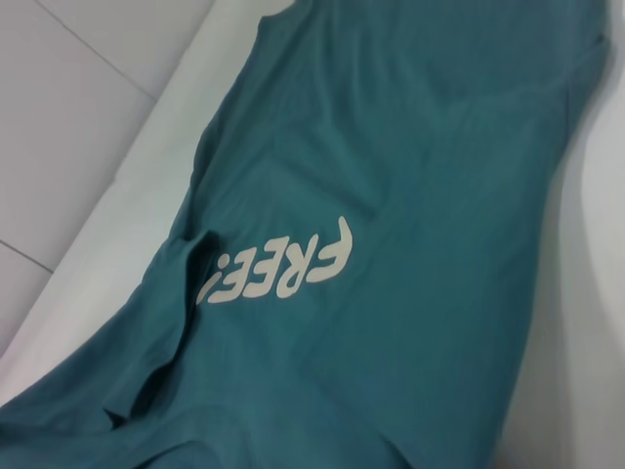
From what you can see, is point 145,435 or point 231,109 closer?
point 145,435

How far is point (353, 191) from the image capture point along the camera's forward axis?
1.365 ft

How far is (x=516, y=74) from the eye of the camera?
14.44 inches

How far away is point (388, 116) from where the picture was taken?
44.8 centimetres

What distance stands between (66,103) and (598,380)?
1.01 metres

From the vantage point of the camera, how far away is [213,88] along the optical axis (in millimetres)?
904

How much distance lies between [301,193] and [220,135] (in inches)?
10.83

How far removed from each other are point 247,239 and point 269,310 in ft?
0.35

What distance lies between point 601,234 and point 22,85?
3.208 ft

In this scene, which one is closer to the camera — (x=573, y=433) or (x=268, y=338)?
(x=573, y=433)

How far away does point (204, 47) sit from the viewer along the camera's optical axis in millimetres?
1115

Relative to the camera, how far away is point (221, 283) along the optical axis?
48.3cm

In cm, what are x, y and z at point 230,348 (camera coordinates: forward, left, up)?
(41.1, 6.0, -7.7)

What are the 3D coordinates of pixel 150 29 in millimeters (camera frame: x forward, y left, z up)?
(1177, 329, 408)

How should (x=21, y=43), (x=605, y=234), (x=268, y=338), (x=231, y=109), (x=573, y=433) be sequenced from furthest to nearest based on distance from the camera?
(x=21, y=43), (x=231, y=109), (x=268, y=338), (x=605, y=234), (x=573, y=433)

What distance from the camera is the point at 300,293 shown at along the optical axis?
0.39m

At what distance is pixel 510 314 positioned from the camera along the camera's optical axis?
27.1cm

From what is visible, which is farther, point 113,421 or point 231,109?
point 231,109

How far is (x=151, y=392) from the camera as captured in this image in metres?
0.46

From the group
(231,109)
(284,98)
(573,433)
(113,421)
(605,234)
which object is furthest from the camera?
(231,109)

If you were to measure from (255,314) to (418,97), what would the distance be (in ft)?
0.64

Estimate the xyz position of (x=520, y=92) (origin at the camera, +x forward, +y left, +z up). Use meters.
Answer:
(0.353, -0.120, 0.086)

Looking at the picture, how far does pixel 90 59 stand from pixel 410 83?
0.82 m
